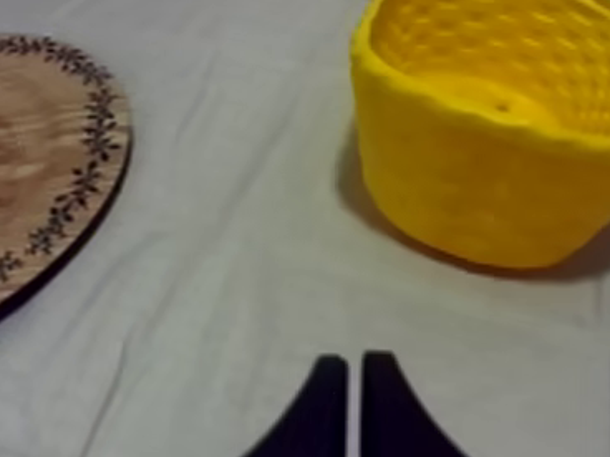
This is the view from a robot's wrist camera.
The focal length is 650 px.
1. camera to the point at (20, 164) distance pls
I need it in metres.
0.372 m
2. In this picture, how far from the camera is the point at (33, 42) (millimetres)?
456 mm
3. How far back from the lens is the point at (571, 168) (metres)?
0.277 m
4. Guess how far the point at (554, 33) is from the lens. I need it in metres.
0.432 m
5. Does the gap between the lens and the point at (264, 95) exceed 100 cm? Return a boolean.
false
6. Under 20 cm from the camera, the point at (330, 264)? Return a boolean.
false
